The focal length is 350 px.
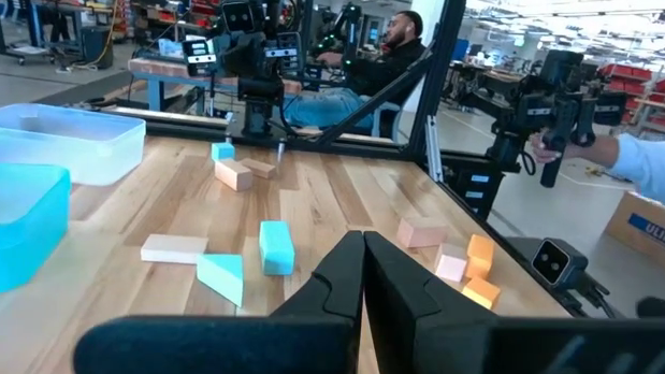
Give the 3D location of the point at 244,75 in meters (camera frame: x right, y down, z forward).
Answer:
(-0.154, -0.195, 0.612)

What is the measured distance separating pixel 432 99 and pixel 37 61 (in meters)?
5.459

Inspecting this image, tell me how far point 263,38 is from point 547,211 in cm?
329.9

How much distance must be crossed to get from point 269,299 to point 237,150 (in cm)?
41.3

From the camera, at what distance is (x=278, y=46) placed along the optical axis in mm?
569

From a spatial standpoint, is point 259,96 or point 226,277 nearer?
point 226,277

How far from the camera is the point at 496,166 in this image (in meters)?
0.848

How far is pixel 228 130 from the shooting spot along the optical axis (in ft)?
2.400

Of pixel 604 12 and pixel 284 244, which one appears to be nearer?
pixel 284 244

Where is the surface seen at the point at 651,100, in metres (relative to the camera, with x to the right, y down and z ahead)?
(3.211, -0.871, 3.426)

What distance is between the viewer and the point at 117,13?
155.43 inches

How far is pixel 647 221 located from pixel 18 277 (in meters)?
3.661

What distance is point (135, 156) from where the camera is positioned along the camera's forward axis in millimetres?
544

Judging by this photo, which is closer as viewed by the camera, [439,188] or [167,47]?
[439,188]

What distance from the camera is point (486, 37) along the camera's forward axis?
3892mm

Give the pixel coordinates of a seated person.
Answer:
(356, 82)

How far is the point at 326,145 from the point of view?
0.762 m

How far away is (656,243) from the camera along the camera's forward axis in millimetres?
2604
